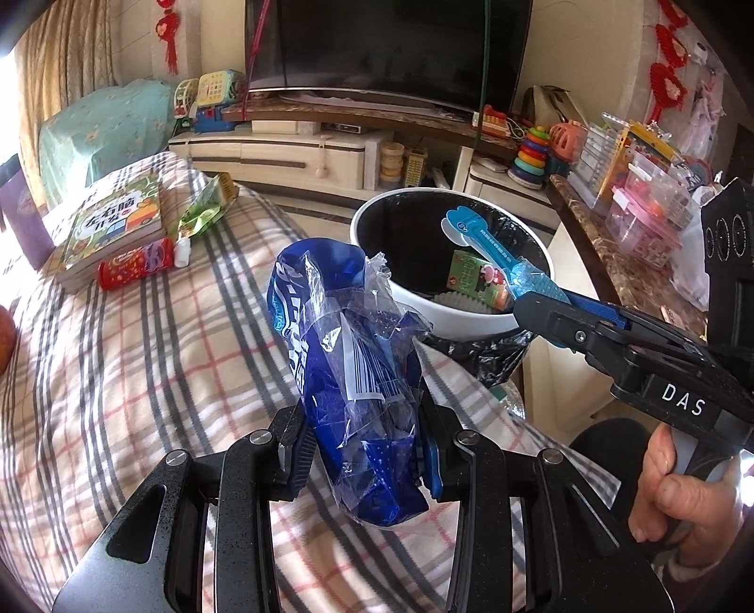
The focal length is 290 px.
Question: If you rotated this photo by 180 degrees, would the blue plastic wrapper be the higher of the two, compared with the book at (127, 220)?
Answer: yes

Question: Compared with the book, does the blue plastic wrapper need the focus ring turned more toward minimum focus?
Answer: yes

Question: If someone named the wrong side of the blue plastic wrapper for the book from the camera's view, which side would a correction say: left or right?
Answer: left

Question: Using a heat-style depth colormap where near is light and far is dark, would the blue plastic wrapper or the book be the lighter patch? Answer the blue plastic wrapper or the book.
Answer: the blue plastic wrapper

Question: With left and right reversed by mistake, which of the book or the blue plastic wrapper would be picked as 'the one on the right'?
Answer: the book

